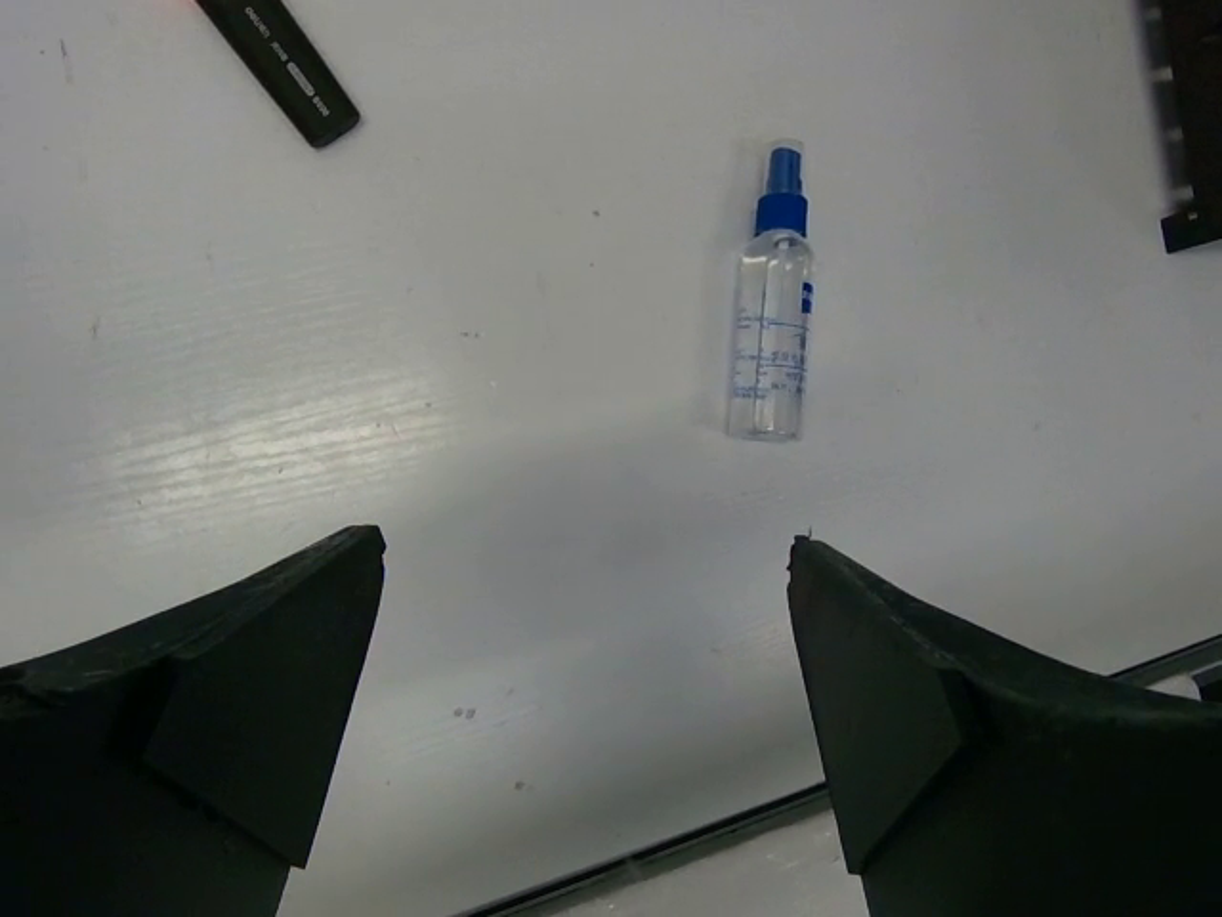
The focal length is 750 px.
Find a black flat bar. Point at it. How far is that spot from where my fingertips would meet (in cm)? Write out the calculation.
Where the fingertips would meet: at (580, 549), depth ≈ 14.9 cm
Black flat bar: at (277, 65), depth ≈ 28.7 cm
Ahead = object depth − fingertip depth = 28.7 − 14.9 = 13.8 cm
Right of the fingertips ≈ -12.3 cm
Down from the fingertips ≈ -17.1 cm
Distance = √(ahead² + right² + down²) = √(13.8² + (-12.3)² + (-17.1)²) = 25.2 cm
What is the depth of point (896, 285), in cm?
35.9
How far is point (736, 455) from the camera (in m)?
0.342
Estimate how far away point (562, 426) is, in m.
0.325
